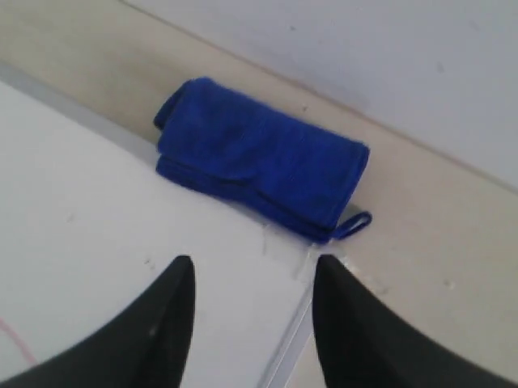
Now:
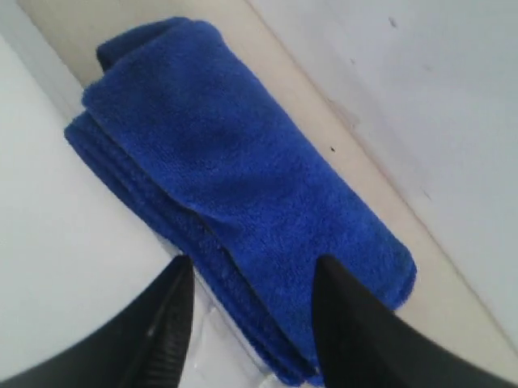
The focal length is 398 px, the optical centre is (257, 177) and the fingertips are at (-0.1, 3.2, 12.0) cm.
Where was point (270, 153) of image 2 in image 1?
[259, 129]
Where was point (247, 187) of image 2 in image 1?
[255, 152]
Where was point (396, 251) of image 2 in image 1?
[350, 146]
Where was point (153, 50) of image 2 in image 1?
[180, 108]
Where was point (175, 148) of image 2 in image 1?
[210, 151]
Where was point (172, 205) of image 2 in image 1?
[221, 181]
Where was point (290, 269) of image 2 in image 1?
[294, 183]
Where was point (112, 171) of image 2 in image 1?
[186, 178]
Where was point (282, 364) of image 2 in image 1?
[314, 234]
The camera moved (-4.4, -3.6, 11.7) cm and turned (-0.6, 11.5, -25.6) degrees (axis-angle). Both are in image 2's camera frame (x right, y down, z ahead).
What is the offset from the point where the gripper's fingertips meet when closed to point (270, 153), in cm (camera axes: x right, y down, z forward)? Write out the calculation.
Match in image 1: (259, 129)
Lens distortion: small
With the camera's turn undone = (259, 129) rotated by (0.6, -11.5, 25.6) degrees = (203, 112)
Disparity in x = 203 - 270 = -67 px
Pixels from centre = 203 - 257 = -54 px
Depth = (focal length · move right - pixels from centre · move ahead) / disparity = (398 · (-4.4) - (-54) · 11.7) / (-67) = (-1751.2 - (-631.8)) / (-67) = -1119.4 / (-67) = 16.7 cm
Right of the camera = (x - centre x) · depth / focal length = (270 - 257) · 16.7 / 398 = 0.5 cm
Down from the camera = (y - centre y) · depth / focal length = (153 - 177) · 16.7 / 398 = -1.0 cm
From the fingertips = (right, down, depth) - fingertips = (0.5, -1.0, 16.7) - (-0.1, 3.2, 12.0) = (0.6, -4.2, 4.7) cm
If I closed now, would that point be between the fingertips? no
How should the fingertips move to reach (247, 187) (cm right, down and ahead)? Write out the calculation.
Match in image 1: (255, 152)
Lens distortion: small
With the camera's turn undone = (255, 152) rotated by (0.6, -11.5, 25.6) degrees = (189, 131)
Disparity in x = 189 - 247 = -58 px
Pixels from centre = 189 - 257 = -68 px
Depth = (focal length · move right - pixels from centre · move ahead) / disparity = (398 · (-4.4) - (-68) · 11.7) / (-58) = (-1751.2 - (-795.6)) / (-58) = -955.6 / (-58) = 16.5 cm
Right of the camera = (x - centre x) · depth / focal length = (247 - 257) · 16.5 / 398 = -0.4 cm
Down from the camera = (y - centre y) · depth / focal length = (187 - 177) · 16.5 / 398 = 0.4 cm
From the fingertips = (right, down, depth) - fingertips = (-0.4, 0.4, 16.5) - (-0.1, 3.2, 12.0) = (-0.3, -2.8, 4.5) cm
If I closed now, would that point be between the fingertips? no
